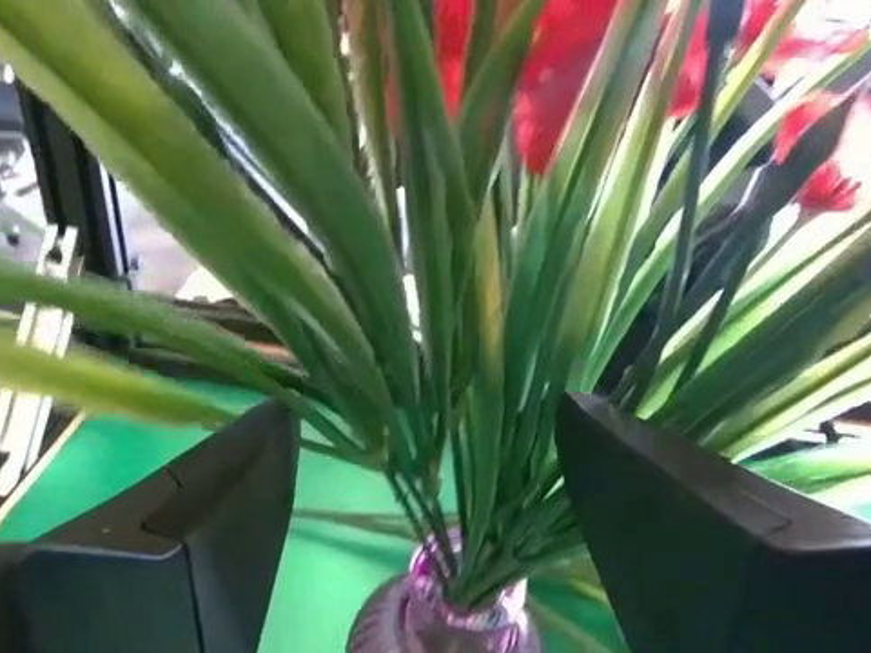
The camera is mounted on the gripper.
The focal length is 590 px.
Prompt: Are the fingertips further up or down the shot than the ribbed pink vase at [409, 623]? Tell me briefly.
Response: The fingertips are further up in the shot.

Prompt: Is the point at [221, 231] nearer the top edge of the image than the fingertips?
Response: Yes.

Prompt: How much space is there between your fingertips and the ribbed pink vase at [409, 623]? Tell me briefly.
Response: Right now, the ribbed pink vase at [409, 623] is 8 cm from the gripper tips.

